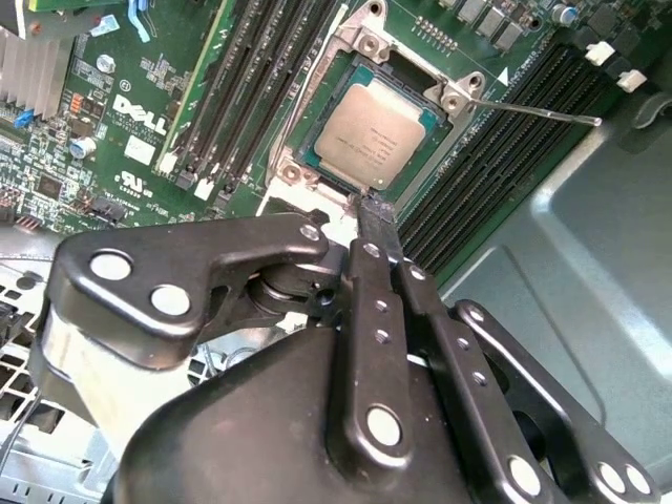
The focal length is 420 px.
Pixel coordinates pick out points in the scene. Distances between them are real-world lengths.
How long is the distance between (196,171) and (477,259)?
15.9 centimetres

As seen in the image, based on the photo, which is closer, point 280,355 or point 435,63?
point 280,355

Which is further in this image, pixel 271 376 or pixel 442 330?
pixel 442 330

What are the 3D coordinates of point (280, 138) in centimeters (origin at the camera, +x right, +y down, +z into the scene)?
(-2.7, -5.5, 20.4)

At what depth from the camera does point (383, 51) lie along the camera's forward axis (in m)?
0.181

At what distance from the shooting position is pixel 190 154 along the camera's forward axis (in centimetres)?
20.3

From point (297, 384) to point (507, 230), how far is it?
18.7 centimetres

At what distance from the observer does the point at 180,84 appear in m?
0.193

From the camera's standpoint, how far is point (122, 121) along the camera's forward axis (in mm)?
203

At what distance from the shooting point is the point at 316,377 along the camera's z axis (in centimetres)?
7.5

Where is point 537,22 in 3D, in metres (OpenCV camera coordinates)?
(0.087, -0.098, 0.178)

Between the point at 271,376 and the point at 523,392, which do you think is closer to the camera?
the point at 271,376

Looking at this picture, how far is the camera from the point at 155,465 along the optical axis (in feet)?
0.165

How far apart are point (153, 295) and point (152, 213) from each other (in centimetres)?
17.9

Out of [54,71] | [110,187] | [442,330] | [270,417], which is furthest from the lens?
[110,187]

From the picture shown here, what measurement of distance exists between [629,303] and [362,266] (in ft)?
0.362

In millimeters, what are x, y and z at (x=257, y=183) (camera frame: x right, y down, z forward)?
(-41, -35, 220)

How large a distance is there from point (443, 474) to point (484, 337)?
0.050 metres

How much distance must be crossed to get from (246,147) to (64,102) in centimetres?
8.9

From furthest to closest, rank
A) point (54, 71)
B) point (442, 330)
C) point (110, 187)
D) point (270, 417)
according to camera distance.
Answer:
point (110, 187) → point (54, 71) → point (442, 330) → point (270, 417)

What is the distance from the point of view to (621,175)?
18.2 cm

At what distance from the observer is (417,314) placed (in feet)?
0.347

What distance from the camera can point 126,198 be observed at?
22.6 centimetres
